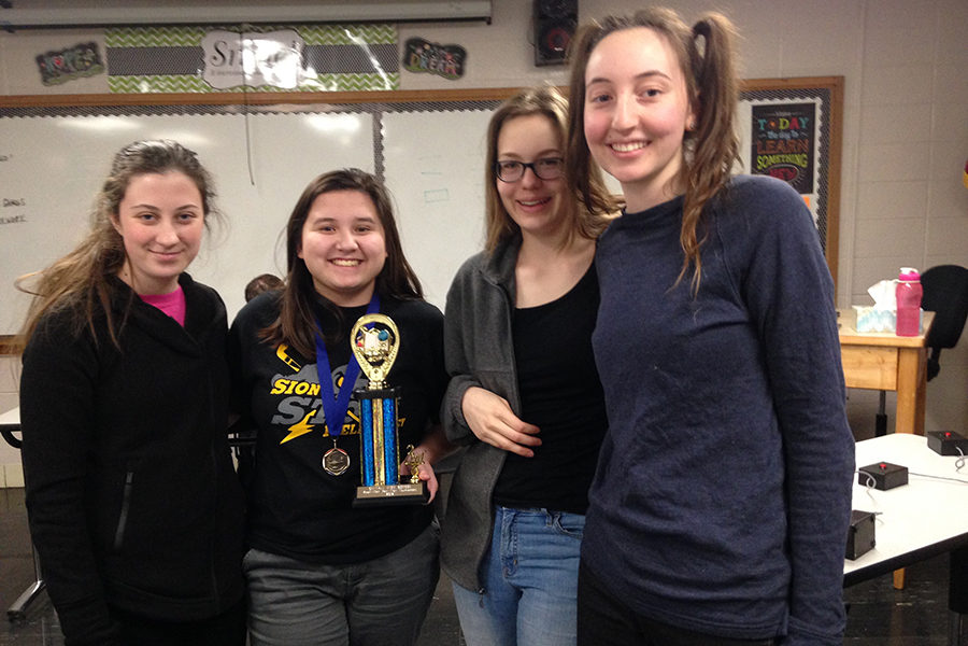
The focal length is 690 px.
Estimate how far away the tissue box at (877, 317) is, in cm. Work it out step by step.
Edges: (856, 319), (895, 320)
Actual size ≈ 18.5 cm
Size in pixels = √((895 - 856)² + (320 - 319)²) = 39 px
Depth = focal length × actual size / size in pixels = 690 × 18.5 / 39 = 327.3 cm
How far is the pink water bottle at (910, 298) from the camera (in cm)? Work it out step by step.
Edges: (909, 267), (909, 337)
Actual size ≈ 31.3 cm
Size in pixels = 337 - 267 = 70 px
Depth = focal length × actual size / size in pixels = 690 × 31.3 / 70 = 308.5 cm
